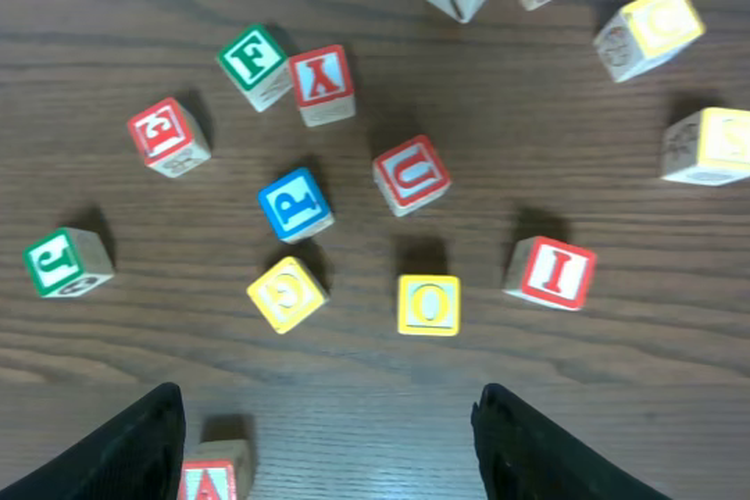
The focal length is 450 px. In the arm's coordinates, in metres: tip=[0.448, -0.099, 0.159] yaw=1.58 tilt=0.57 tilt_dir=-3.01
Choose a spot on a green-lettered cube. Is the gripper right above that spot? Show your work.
Green-lettered cube: at (67, 259)
Going straight down, the gripper lands at: (345, 339)
Gap right in the picture ≈ -0.154 m
Gap up in the picture ≈ 0.043 m
Picture right, in the arm's axes = (cos(yaw), sin(yaw)) = (cos(1.58), sin(1.58)) = (-0.009, 1.000)
Picture up, in the arm's axes = (-sin(yaw), cos(yaw)) = (-1.000, -0.009)
Move = gap right × picture right + gap up × picture up = -0.154 × (-0.009, 1.000) + 0.043 × (-1.000, -0.009) = (-0.042, -0.154) m
Goal = tip + move = (0.448, -0.099) + (-0.042, -0.154) = (0.406, -0.253) m
Length of the move = √((-0.042)² + (-0.154)²) = 0.160 m
Lined up (within 0.02 m)? 0.160 ≥ 0.02, so no
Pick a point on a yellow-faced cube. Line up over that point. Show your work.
Yellow-faced cube: at (428, 313)
Going straight down, the gripper lands at: (345, 339)
Gap right in the picture ≈ 0.042 m
Gap up in the picture ≈ 0.017 m
Picture right, in the arm's axes = (cos(yaw), sin(yaw)) = (cos(1.58), sin(1.58)) = (-0.009, 1.000)
Picture up, in the arm's axes = (-sin(yaw), cos(yaw)) = (-1.000, -0.009)
Move = gap right × picture right + gap up × picture up = 0.042 × (-0.009, 1.000) + 0.017 × (-1.000, -0.009) = (-0.017, 0.042) m
Goal = tip + move = (0.448, -0.099) + (-0.017, 0.042) = (0.431, -0.057) m
Length of the move = √((-0.017)² + 0.042²) = 0.045 m
Lined up before moving (within 0.02 m)? 0.045 ≥ 0.02, so no
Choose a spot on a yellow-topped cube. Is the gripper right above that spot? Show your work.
Yellow-topped cube: at (715, 140)
Going straight down, the gripper lands at: (345, 339)
Gap right in the picture ≈ 0.180 m
Gap up in the picture ≈ 0.101 m
Picture right, in the arm's axes = (cos(yaw), sin(yaw)) = (cos(1.58), sin(1.58)) = (-0.009, 1.000)
Picture up, in the arm's axes = (-sin(yaw), cos(yaw)) = (-1.000, -0.009)
Move = gap right × picture right + gap up × picture up = 0.180 × (-0.009, 1.000) + 0.101 × (-1.000, -0.009) = (-0.103, 0.179) m
Goal = tip + move = (0.448, -0.099) + (-0.103, 0.179) = (0.345, 0.080) m
Length of the move = √((-0.103)² + 0.179²) = 0.207 m
Lined up (within 0.02 m)? 0.207 ≥ 0.02, so no
